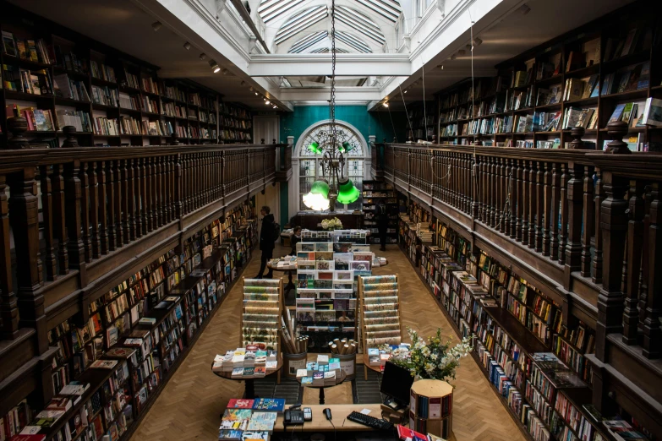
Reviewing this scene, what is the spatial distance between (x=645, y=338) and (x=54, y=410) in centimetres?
416

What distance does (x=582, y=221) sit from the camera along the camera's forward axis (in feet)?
11.2

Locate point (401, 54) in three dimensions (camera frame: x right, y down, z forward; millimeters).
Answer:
(1208, -2860, 8680)

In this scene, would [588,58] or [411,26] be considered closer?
[588,58]

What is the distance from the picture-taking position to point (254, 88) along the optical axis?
10.8 m

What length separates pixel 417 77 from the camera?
9.02 meters

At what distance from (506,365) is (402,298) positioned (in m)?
4.22

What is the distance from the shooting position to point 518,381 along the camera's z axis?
564 cm

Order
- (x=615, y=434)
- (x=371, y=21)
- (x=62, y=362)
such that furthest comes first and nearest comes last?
(x=371, y=21), (x=62, y=362), (x=615, y=434)

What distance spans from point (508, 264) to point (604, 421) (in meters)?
1.39

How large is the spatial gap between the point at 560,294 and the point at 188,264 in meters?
6.45

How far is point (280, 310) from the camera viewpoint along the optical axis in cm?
671

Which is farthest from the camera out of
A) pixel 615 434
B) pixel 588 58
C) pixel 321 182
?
pixel 321 182

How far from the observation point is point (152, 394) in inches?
240

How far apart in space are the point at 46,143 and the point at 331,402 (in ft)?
13.8

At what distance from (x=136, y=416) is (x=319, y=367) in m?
2.09

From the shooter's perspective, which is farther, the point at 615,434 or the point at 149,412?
the point at 149,412

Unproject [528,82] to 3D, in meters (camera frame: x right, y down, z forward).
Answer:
(2.65, -1.85, 6.75)

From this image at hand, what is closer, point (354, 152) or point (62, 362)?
point (62, 362)

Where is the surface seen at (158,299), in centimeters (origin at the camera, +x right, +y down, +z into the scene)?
(-241, 110, 705)

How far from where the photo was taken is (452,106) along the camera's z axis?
10562mm

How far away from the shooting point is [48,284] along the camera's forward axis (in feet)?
10.1

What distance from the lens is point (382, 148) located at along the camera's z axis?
16.8 meters
